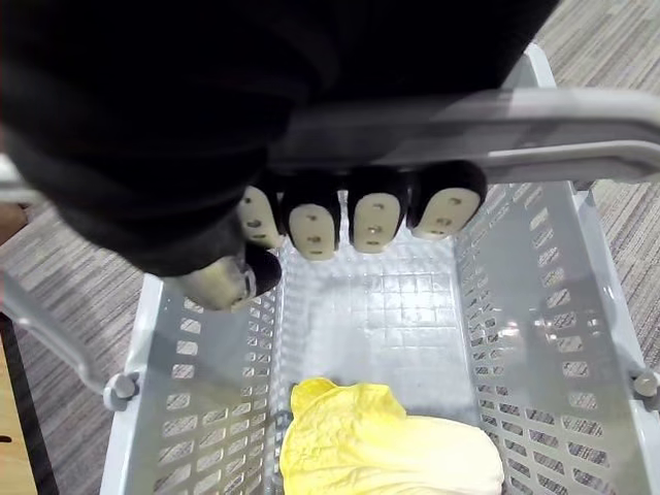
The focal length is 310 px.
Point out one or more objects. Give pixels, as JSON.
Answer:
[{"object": "yellow leafy vegetable", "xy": [383, 450]}]

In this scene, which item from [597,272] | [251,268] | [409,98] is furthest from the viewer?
[597,272]

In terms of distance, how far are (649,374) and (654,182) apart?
8.9cm

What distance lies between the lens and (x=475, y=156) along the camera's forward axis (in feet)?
0.25

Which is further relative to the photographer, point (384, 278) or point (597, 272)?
point (384, 278)

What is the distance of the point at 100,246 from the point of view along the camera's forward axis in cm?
6.3

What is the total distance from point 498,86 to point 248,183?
0.06 meters

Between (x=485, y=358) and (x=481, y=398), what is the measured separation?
1.64 inches

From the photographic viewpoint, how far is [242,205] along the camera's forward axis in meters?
0.09

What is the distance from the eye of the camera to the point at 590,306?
0.15m

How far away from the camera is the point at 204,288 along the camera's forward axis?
0.268ft

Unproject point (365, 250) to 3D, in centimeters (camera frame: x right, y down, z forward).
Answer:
(1.5, -0.3, 10.5)

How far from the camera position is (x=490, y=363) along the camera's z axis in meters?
0.27

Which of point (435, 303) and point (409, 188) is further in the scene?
point (435, 303)

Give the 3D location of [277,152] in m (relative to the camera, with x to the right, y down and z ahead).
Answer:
(-0.011, -0.027, 0.077)

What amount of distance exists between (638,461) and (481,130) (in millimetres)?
155

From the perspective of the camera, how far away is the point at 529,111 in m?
0.07

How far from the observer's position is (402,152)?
0.08 m
